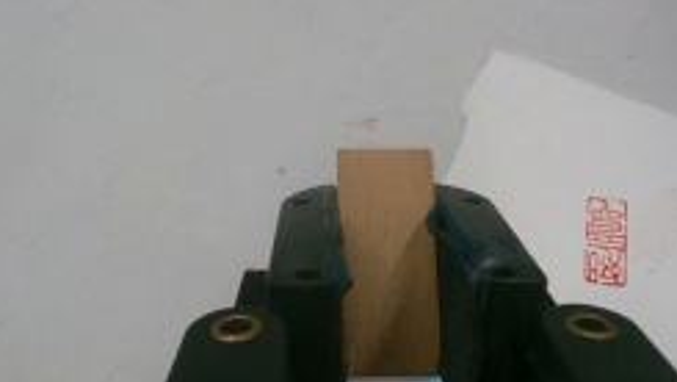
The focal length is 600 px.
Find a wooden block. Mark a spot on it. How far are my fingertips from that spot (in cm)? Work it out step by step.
Where the fingertips would meet: at (377, 251), depth: about 10.8 cm
Wooden block: at (385, 175), depth: about 10.3 cm
Ahead = object depth - fingertip depth = 10.3 - 10.8 = -0.5 cm
Right of the fingertips: about 0.1 cm
Down from the fingertips: about -1.3 cm
Distance = sqrt(ahead^2 + right^2 + down^2) = sqrt((-0.5)^2 + 0.1^2 + (-1.3)^2) = 1.4 cm
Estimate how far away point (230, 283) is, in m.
0.203
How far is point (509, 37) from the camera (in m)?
0.237
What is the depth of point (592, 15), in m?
0.238
